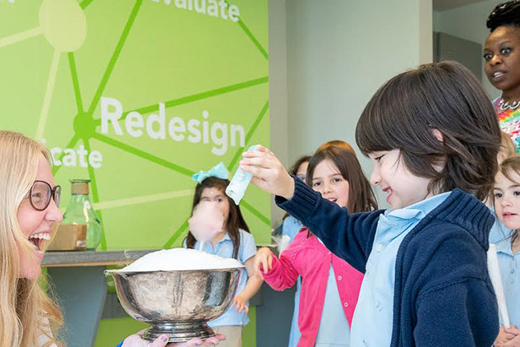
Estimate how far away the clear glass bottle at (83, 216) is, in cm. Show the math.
Endpoints: (71, 180), (89, 249)
True size ≈ 30.0 cm
Apparent size = √((89 − 71)² + (249 − 180)²) = 71 px
Focal length ≈ 650 px
Depth = focal length × true size / apparent size = 650 × 30.0 / 71 = 274.6 cm
